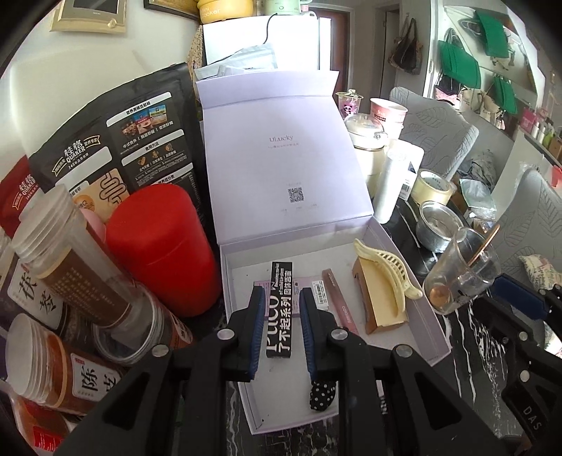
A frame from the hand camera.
Q: Checking: how far is the gold case at (378, 300) from the box at (427, 309)?
A: around 2.6 in
Q: Estimate the distance from the camera to the box at (427, 309).
A: around 7.9 in
Q: dist the spot at pixel (201, 305) to the spot at pixel (294, 412)?
A: around 6.7 in
Q: Say the depth of the gold case at (378, 300).
A: around 8.9 in
Q: Could you check if the spot at pixel (434, 136) is closer to the camera than 9.2 in? Answer yes or no.
A: no
Q: Which sits in front relative to the camera, the spot at pixel (294, 412) or the spot at pixel (200, 308)?
A: the spot at pixel (294, 412)
Q: Which one is less deep in the scene, the spot at pixel (201, 305) or the spot at pixel (366, 196)?
A: the spot at pixel (201, 305)
Q: Is the spot at pixel (195, 353) more distant from the camera than 5 in? Answer yes or no.
A: no
